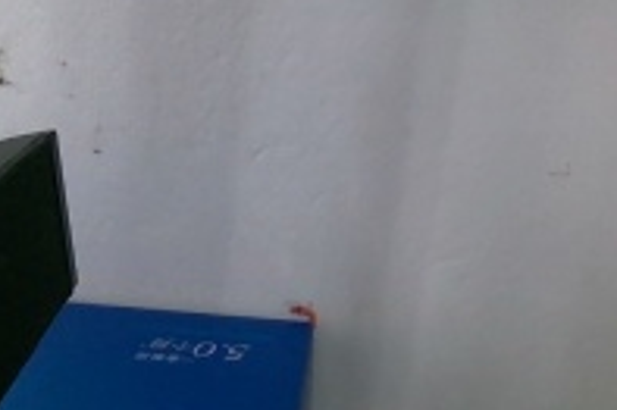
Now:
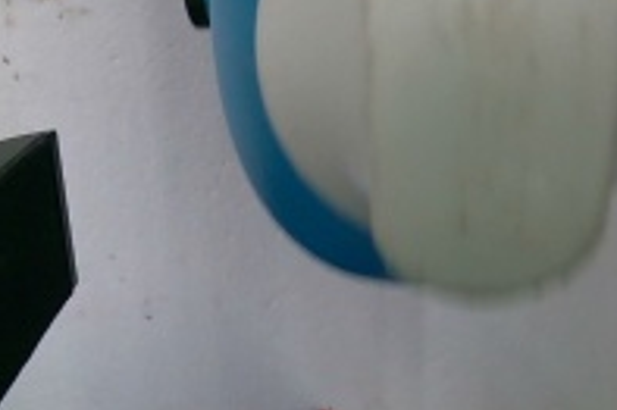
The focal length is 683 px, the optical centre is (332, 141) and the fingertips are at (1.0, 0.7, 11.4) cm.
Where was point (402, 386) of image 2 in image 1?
[400, 288]
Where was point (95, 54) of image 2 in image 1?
out of view
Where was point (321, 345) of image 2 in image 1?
[311, 219]
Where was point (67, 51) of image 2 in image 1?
out of view
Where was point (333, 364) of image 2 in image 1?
[323, 246]
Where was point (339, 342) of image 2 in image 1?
[335, 218]
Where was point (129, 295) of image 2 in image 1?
[77, 119]
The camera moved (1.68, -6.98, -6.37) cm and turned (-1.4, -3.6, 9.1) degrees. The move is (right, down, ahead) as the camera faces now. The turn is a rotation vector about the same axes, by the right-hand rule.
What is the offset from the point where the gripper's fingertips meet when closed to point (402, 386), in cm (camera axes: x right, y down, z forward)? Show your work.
In image 1: (400, 288)
Lens distortion: small
Corrected for the turn = (400, 288) rotated by (1.4, 3.6, -9.1) degrees = (464, 256)
Parallax in y = 256 - 386 = -130 px
Pixels from centre = 256 - 141 = 115 px
Depth = (focal length · move down - pixels from centre · move ahead) / parallax = (683 · (-6.98) - 115 · (-6.37)) / (-130) = (-4767.34 - (-732.55)) / (-130) = -4034.79 / (-130) = 31.0 cm
Right of the camera = (x - centre x) · depth / focal length = (402 - 332) · 31.0 / 683 = 3.2 cm
Down from the camera = (y - centre y) · depth / focal length = (386 - 141) · 31.0 / 683 = 11.1 cm
Offset = (right, down, depth) - fingertips = (3.2, 11.1, 31.0) - (1.0, 0.7, 11.4) = (2.2, 10.4, 19.6) cm
Between the fingers? no
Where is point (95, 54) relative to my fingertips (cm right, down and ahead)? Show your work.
In image 1: out of view, so can't triangulate
Depth by eye ≈ 28.4 cm
Right of the camera = (x - centre x) · depth / focal length = (95 - 332) · 28.4 / 683 = -9.9 cm
Down from the camera = (y - centre y) · depth / focal length = (54 - 141) · 28.4 / 683 = -3.6 cm
Offset = (right, down, depth) - fingertips = (-9.9, -3.6, 28.4) - (1.0, 0.7, 11.4) = (-10.9, -4.3, 17.0) cm
Between the fingers? no
